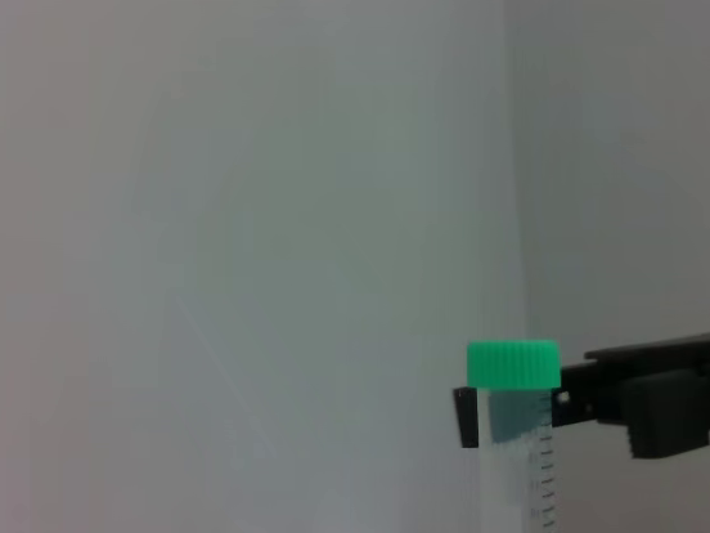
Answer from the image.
Which is closer to the camera if you compare point (21,458) and point (439,251)? Format: JSON
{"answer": "point (21,458)"}
How far is point (439,251) to point (453,480), in millimetres? Format: JSON
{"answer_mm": 200}
Along the optical axis, what's the offset from point (145,470) to point (569,124), in millimetres? Format: JSON
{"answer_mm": 464}
